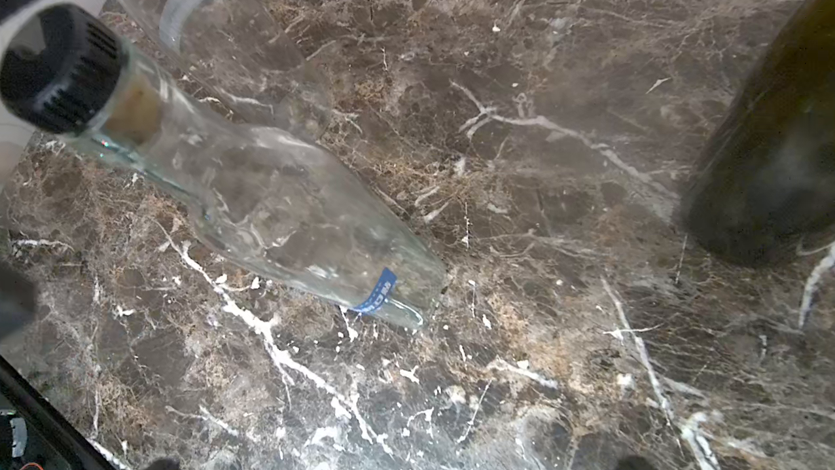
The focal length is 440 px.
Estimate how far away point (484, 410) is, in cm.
30.0
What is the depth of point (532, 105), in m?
0.349
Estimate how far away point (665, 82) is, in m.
0.318
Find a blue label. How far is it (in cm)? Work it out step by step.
Location: (388, 278)
Edge pixels: (361, 313), (393, 274)
Apparent span = sqrt((393 - 361)^2 + (313 - 274)^2) = 50 px
Real span ≈ 2.7 cm
Distance = focal length * real span / apparent span = 440 * 2.7 / 50 = 23.8 cm
